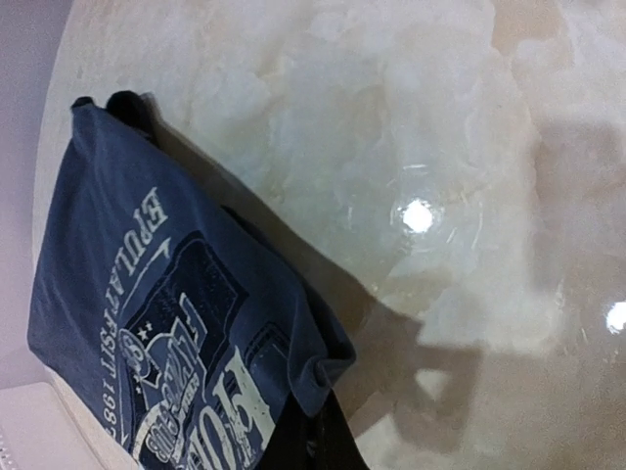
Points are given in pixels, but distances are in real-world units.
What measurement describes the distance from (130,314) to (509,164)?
0.21 m

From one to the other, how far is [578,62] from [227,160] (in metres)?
0.15

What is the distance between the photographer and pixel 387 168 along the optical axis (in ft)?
0.38

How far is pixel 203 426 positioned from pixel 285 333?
0.09 meters

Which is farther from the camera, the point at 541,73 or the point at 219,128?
the point at 219,128

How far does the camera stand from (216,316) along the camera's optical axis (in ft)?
0.44

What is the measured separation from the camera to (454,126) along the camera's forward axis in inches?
4.02

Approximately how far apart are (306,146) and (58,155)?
1.085 feet

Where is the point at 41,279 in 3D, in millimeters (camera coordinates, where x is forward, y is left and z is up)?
(215, 226, -41)

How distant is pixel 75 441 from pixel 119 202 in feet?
1.53

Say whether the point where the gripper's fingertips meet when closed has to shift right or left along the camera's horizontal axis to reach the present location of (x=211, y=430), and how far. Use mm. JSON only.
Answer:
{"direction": "left", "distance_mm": 51}

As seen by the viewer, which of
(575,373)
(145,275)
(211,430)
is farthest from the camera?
(145,275)

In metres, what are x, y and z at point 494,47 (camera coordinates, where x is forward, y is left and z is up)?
(0.091, -0.063, 0.063)

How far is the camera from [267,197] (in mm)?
143

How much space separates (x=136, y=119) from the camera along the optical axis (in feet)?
0.61

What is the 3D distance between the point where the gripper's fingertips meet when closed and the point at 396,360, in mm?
41

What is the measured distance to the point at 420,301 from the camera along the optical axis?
11.2cm

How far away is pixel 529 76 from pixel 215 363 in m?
0.17

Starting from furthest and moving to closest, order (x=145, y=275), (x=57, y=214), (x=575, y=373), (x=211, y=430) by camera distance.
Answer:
1. (x=57, y=214)
2. (x=145, y=275)
3. (x=211, y=430)
4. (x=575, y=373)

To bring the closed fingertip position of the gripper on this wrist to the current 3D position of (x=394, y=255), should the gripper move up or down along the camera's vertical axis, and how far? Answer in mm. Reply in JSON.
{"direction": "up", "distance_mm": 44}

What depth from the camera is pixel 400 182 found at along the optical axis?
11.3 cm

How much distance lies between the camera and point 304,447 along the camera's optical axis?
62 millimetres

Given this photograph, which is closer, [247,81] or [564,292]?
[564,292]

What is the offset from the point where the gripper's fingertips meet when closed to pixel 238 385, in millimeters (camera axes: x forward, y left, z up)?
(32, 30, -11)

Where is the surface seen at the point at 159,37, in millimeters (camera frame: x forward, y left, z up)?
(183, 102, 129)

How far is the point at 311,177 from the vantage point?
13.2 cm

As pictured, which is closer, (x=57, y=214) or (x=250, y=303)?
(x=250, y=303)
